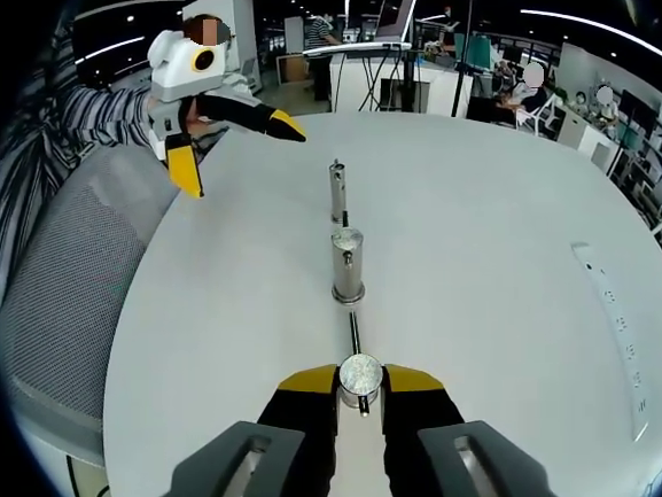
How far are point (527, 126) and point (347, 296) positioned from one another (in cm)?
251.7

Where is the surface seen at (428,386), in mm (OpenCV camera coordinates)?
(38, 55, 79)

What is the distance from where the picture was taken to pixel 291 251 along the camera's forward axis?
0.756 feet

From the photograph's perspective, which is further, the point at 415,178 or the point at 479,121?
the point at 479,121

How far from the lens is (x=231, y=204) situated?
0.29 m

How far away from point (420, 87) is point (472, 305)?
1.99 meters

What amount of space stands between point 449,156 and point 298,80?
4820 millimetres

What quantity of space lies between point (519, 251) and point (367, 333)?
19.4 cm

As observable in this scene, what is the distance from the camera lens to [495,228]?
0.766ft

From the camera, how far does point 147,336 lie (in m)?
0.17

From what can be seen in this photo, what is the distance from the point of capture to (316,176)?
0.32m

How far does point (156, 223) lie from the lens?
0.30 meters

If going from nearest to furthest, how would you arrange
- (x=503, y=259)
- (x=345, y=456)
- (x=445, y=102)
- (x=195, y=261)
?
(x=345, y=456) → (x=503, y=259) → (x=195, y=261) → (x=445, y=102)

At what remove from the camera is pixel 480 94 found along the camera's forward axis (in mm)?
1583

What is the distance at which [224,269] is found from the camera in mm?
223

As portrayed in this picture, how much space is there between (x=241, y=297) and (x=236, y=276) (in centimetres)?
2.6

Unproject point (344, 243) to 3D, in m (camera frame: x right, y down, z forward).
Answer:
(0.008, -0.003, 0.146)

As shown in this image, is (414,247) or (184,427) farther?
(414,247)

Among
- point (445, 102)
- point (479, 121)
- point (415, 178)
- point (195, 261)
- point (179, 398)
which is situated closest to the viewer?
point (179, 398)

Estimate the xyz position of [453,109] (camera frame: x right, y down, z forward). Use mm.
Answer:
(882, -1045, 1412)

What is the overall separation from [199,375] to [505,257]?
30.8 centimetres

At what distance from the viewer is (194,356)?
16.4 cm
